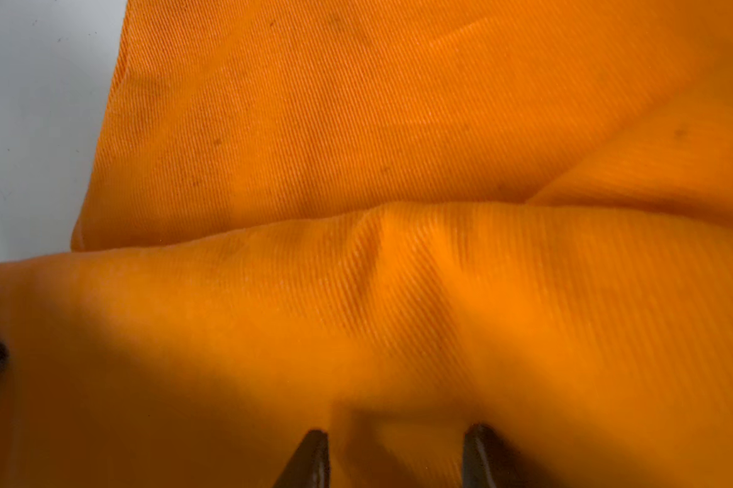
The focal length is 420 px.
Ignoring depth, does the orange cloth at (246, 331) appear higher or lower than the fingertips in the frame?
Higher
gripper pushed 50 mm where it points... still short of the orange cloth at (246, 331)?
No
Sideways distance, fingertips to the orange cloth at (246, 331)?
Left by 38 mm
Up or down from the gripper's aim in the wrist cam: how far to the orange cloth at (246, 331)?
Up by 14 mm
